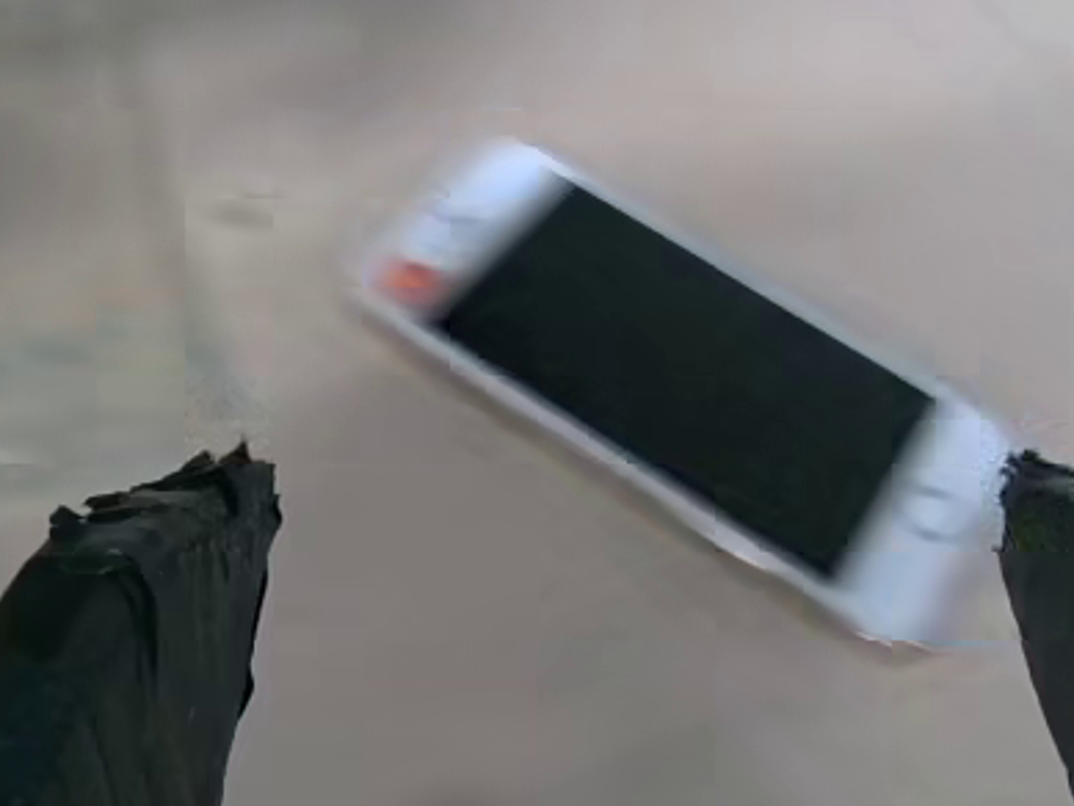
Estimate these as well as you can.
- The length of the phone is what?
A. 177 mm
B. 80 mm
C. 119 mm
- C
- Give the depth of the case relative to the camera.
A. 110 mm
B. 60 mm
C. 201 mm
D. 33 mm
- C
